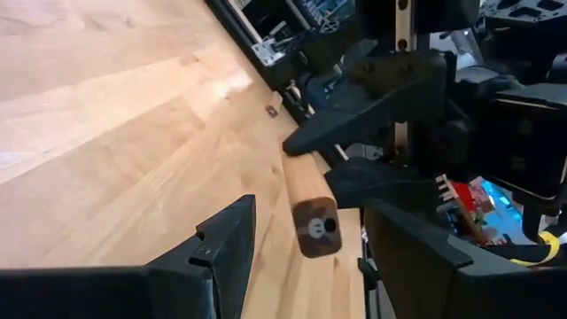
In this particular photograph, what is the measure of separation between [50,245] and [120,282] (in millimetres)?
188

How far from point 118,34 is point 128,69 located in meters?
0.051

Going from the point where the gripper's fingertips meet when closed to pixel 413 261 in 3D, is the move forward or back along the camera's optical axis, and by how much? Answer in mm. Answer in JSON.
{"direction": "back", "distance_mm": 39}

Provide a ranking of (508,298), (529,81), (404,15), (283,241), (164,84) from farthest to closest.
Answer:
(283,241)
(164,84)
(529,81)
(404,15)
(508,298)

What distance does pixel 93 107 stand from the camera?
24.5 centimetres

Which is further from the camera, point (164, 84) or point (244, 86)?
point (244, 86)

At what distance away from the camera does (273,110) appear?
576 mm

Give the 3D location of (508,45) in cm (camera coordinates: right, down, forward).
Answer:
(16.4, -8.6, 20.9)

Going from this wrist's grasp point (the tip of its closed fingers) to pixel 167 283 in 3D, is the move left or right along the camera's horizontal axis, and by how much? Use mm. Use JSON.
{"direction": "left", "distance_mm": 28}

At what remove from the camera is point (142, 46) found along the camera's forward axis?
344 millimetres

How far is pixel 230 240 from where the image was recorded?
0.074 m

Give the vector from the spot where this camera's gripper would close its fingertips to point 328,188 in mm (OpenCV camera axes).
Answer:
(5, -10, -10)

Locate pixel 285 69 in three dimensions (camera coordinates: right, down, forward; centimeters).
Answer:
(0.0, -19.4, 59.9)

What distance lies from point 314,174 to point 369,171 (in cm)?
7.1

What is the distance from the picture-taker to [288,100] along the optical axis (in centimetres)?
63.8

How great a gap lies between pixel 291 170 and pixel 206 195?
215 mm

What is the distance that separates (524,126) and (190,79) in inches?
14.56

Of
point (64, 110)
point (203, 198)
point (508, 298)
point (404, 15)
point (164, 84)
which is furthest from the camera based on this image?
point (164, 84)

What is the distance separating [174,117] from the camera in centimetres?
32.9

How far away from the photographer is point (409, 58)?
143mm

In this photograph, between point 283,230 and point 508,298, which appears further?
point 283,230

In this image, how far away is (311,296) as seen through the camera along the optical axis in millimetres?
376

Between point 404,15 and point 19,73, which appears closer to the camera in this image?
point 404,15

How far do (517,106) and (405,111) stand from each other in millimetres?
62

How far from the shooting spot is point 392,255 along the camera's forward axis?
81 millimetres

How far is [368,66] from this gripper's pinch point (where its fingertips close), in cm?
9.3

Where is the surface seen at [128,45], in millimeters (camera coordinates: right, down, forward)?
(-180, -133, 324)
